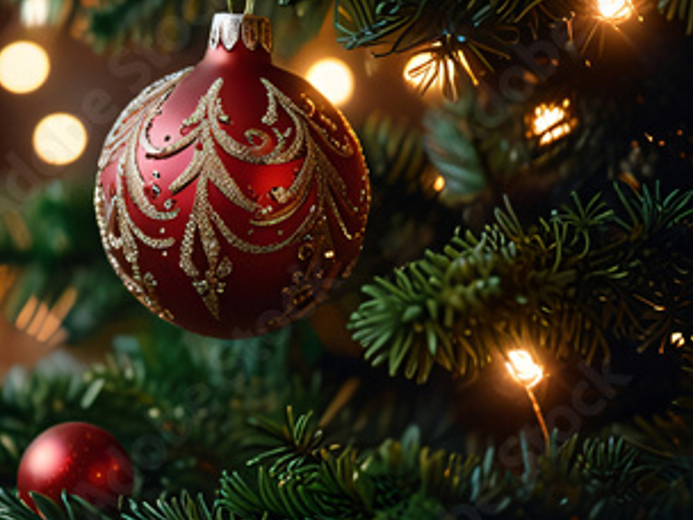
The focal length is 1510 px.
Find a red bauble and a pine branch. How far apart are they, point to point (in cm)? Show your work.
Red bauble: pixel (231, 190), depth ≈ 44.0 cm
Pine branch: pixel (530, 286), depth ≈ 41.6 cm
Offset in the image plane ≈ 8.5 cm
Depth offset = 44.0 - 41.6 = 2.4 cm
Total distance = sqrt(offset in the image plane^2 + depth offset^2) = sqrt(8.5^2 + 2.4^2) = 8.8 cm
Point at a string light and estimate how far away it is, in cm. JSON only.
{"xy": [527, 382], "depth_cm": 47.9}
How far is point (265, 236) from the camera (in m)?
0.441
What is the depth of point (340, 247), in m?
0.453
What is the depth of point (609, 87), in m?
0.509
